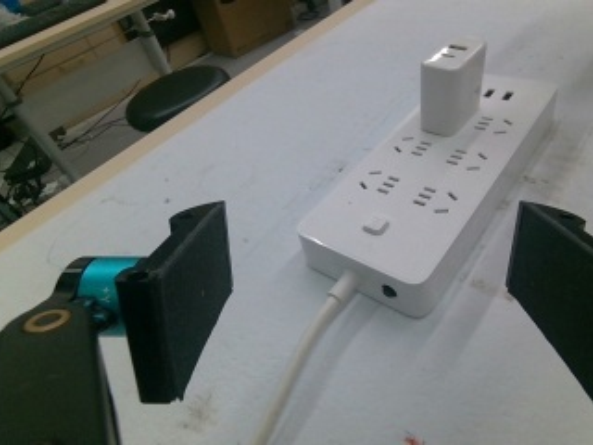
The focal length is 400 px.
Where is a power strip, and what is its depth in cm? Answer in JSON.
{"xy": [395, 227], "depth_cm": 22.4}
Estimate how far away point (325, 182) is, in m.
0.315
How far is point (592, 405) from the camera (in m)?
0.169
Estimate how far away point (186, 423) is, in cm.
19.8
